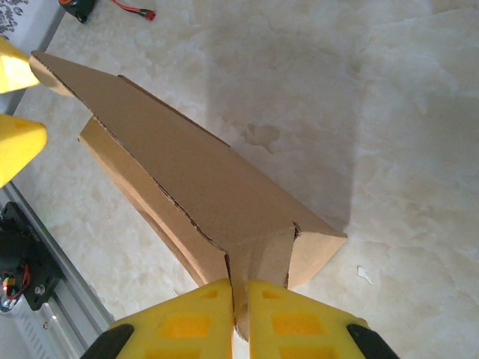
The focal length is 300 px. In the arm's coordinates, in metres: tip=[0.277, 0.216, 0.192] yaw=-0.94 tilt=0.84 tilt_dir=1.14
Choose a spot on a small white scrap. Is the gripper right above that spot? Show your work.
Small white scrap: pixel (361, 272)
Spot straight below the gripper: (340, 272)
Gap right in the image ≈ 0.017 m
Gap up in the image ≈ -0.001 m
Image right, in the arm's axes = (cos(yaw), sin(yaw)) = (cos(-0.94), sin(-0.94)) = (0.590, -0.808)
Image up, in the arm's axes = (-sin(yaw), cos(yaw)) = (0.808, 0.590)
Move = gap right × image right + gap up × image up = 0.017 × (0.590, -0.808) + (-0.001) × (0.808, 0.590) = (0.009, -0.014) m
Goal = tip + move = (0.277, 0.216) + (0.009, -0.014) = (0.286, 0.202) m
Length of the move = √(0.009² + (-0.014)²) = 0.017 m
Lined up (within 0.02 m)? 0.017 < 0.02, so yes
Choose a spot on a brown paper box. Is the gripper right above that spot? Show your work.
Brown paper box: pixel (227, 221)
Spot straight below the gripper: (340, 272)
Gap right in the image ≈ 0.000 m
Gap up in the image ≈ 0.021 m
Image right, in the arm's axes = (cos(yaw), sin(yaw)) = (cos(-0.94), sin(-0.94)) = (0.590, -0.808)
Image up, in the arm's axes = (-sin(yaw), cos(yaw)) = (0.808, 0.590)
Move = gap right × image right + gap up × image up = 0.000 × (0.590, -0.808) + 0.021 × (0.808, 0.590) = (0.017, 0.012) m
Goal = tip + move = (0.277, 0.216) + (0.017, 0.012) = (0.294, 0.228) m
Length of the move = √(0.017² + 0.012²) = 0.021 m
Lined up (within 0.02 m)? 0.021 ≥ 0.02, so no
